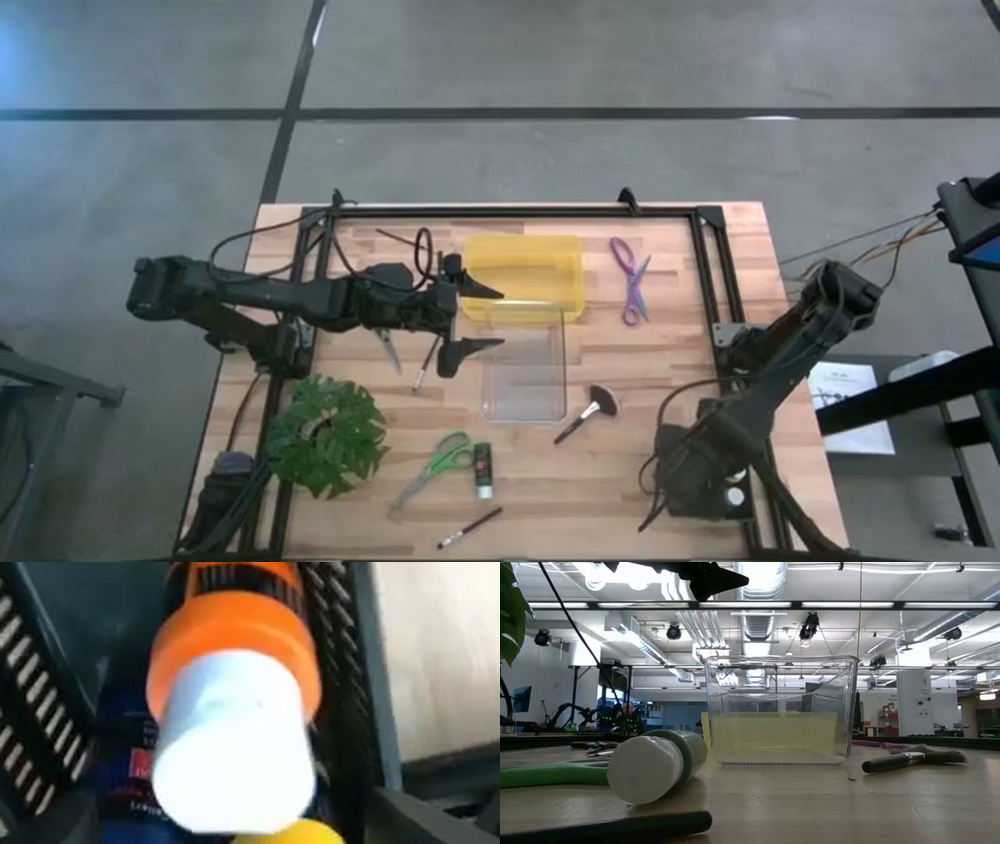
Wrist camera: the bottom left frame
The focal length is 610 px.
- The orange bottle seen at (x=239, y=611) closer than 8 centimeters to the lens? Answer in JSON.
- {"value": false}
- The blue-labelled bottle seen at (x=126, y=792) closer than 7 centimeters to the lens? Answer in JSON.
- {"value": false}
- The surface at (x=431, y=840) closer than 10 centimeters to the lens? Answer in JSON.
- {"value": true}
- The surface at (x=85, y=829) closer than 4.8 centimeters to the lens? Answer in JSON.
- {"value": false}
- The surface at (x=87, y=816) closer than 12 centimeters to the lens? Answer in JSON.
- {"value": true}
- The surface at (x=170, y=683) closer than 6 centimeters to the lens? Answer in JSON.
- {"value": false}
